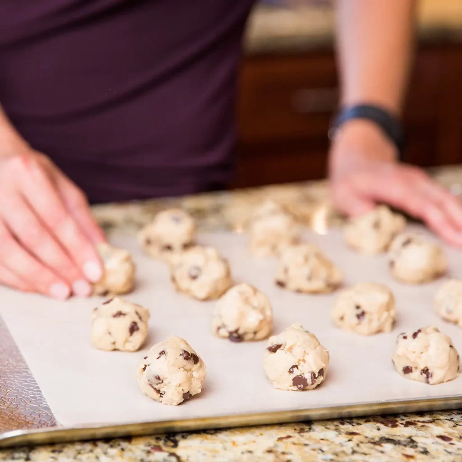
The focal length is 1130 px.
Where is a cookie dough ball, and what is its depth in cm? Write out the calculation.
Pixel: (171, 371)
Endpoints: (140, 387), (200, 358)
Size in pixels = √((200 - 140)² + (387 - 358)²) = 67 px
Actual size ≈ 4.2 cm
Depth = focal length × actual size / size in pixels = 1130 × 4.2 / 67 = 70.8 cm
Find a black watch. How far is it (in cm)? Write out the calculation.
Pixel: (374, 117)
Endpoints: (339, 112), (403, 133)
Size in pixels = √((403 - 339)² + (133 - 112)²) = 67 px
Actual size ≈ 6.5 cm
Depth = focal length × actual size / size in pixels = 1130 × 6.5 / 67 = 109.6 cm
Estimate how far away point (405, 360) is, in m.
0.73
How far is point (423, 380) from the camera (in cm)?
72.8
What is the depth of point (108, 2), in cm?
95.2
